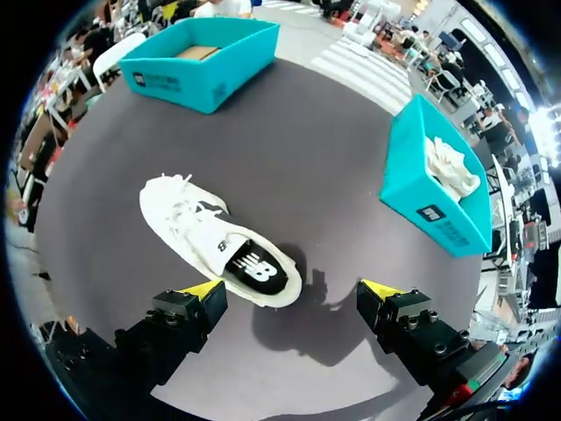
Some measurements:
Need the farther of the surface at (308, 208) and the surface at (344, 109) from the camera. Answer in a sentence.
Between the surface at (308, 208) and the surface at (344, 109), the more distant from the lens is the surface at (344, 109).

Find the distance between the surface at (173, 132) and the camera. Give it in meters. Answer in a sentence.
The surface at (173, 132) appears at a camera distance of 0.305 m.

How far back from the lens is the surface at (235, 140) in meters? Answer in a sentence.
The picture puts the surface at (235, 140) at a depth of 0.329 m.

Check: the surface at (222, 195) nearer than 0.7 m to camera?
yes

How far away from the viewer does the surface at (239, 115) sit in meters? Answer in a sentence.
The surface at (239, 115) sits 0.345 m from the camera.

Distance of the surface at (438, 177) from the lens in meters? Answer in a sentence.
The surface at (438, 177) sits 0.413 m from the camera.

